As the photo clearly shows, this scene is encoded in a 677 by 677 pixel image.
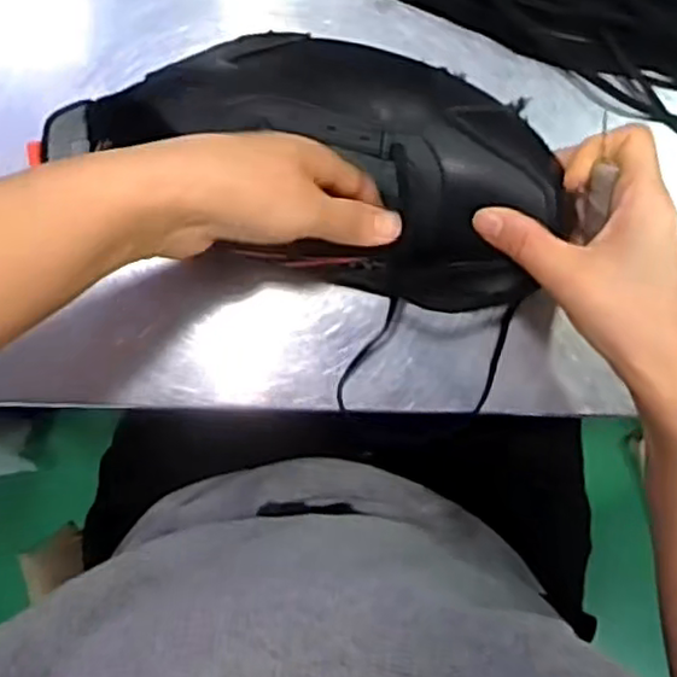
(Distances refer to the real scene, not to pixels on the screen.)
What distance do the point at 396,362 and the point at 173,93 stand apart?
7.70 inches

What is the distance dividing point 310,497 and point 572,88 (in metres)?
0.299

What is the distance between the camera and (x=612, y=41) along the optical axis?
1.493 ft

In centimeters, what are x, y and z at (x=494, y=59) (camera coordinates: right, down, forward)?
(9.2, -16.5, 46.3)

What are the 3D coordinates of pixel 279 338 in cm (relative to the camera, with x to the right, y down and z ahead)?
(-3.5, 0.0, 46.6)

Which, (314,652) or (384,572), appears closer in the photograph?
(314,652)

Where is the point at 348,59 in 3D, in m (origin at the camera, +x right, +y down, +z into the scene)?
(0.005, -0.141, 0.395)

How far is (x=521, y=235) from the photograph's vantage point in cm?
36.0

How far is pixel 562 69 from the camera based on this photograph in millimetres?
463

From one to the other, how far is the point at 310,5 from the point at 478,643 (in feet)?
1.176

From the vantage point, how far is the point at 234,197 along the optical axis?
316mm

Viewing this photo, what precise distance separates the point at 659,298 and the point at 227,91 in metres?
0.217

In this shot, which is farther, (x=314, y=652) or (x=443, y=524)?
(x=443, y=524)

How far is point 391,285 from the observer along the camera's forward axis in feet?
1.355

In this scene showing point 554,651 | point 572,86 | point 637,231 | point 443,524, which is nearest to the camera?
point 554,651

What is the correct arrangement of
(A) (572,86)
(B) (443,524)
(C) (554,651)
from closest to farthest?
(C) (554,651), (A) (572,86), (B) (443,524)

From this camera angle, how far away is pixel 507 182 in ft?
1.206

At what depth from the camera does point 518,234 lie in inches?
14.22

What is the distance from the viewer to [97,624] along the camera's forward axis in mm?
313

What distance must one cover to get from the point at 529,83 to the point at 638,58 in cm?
6.5

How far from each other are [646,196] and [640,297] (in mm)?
45

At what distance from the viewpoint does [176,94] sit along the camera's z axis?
0.354m

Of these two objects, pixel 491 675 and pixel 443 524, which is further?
pixel 443 524
